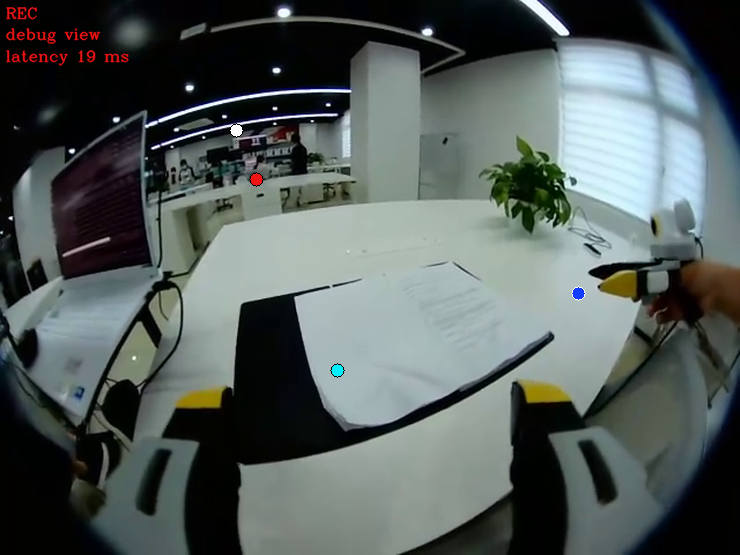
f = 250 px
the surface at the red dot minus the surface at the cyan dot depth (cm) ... 297.3
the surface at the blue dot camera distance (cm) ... 44.4
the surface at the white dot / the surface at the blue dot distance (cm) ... 759.3
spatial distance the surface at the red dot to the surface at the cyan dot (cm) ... 383.1
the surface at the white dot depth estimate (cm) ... 509.5
